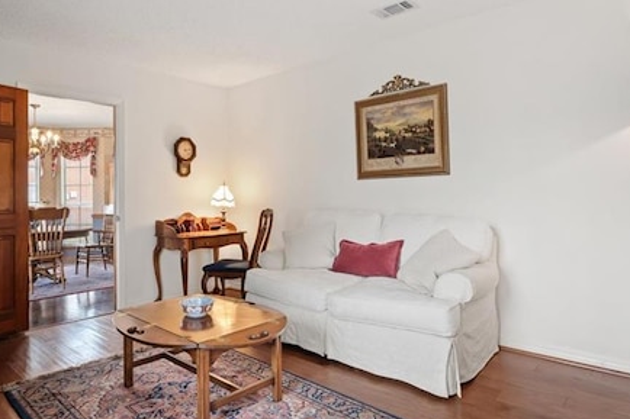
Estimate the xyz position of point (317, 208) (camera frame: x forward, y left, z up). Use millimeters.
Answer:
(4497, -5, 23)

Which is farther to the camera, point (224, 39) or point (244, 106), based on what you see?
point (244, 106)

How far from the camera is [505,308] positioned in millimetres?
3358

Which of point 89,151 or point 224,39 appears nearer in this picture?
point 224,39

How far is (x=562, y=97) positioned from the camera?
3.09 m

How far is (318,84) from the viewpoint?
4438mm

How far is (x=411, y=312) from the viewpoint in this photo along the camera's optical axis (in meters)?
2.62

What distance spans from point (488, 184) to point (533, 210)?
0.36m

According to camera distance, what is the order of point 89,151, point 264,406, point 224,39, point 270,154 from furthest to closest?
point 89,151, point 270,154, point 224,39, point 264,406

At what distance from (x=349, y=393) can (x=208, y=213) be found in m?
3.15

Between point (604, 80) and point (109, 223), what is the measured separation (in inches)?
274

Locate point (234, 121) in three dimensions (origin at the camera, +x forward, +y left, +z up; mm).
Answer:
(5293, 1023, 1113)

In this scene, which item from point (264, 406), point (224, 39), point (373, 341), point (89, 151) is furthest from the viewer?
point (89, 151)

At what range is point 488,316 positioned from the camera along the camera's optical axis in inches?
122

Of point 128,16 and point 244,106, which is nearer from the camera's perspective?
point 128,16

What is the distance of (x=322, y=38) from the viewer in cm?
376

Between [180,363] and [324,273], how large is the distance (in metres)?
1.40

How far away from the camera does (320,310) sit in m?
3.07

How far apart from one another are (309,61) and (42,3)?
244 centimetres

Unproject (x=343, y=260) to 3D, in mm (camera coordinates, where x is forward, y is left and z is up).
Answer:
(3595, -216, -409)

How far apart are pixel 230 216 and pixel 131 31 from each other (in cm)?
254

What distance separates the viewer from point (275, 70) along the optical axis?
15.3ft

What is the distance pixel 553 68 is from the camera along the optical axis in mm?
3108
